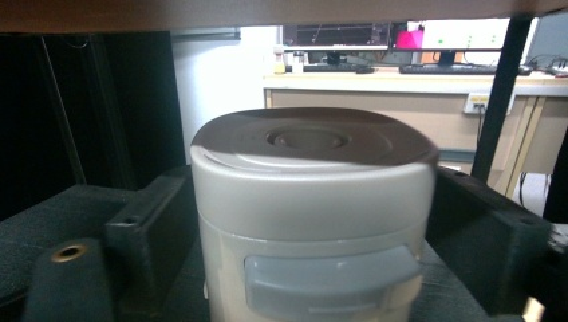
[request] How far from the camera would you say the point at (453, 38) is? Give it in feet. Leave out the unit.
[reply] 5.0
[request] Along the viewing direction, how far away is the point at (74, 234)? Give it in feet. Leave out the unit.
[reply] 0.8
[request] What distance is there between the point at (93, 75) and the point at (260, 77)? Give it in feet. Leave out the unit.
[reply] 2.5
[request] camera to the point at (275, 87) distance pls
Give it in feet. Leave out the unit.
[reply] 4.9
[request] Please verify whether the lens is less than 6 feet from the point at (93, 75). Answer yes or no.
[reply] yes
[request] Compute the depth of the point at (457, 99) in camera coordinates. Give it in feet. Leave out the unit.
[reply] 4.3
